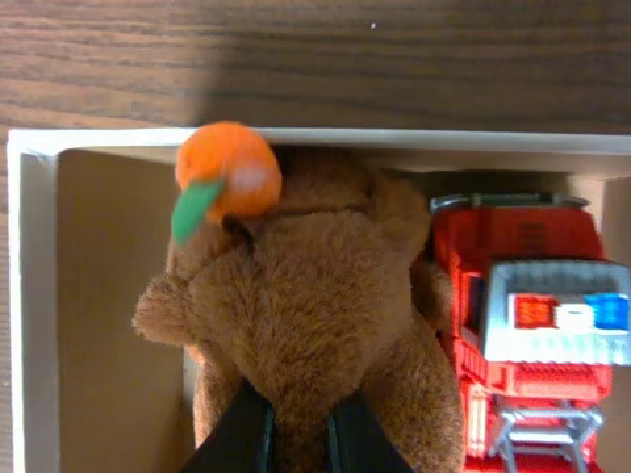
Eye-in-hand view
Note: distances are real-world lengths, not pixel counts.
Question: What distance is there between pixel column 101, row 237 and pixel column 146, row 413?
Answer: 8.1 cm

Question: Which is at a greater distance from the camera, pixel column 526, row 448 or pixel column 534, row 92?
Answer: Pixel column 534, row 92

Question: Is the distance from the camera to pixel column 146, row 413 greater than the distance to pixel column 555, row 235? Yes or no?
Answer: Yes

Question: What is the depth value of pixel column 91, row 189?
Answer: 11.2 cm

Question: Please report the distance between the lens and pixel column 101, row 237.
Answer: 12.0 cm

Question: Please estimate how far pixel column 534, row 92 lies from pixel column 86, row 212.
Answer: 17.5 cm

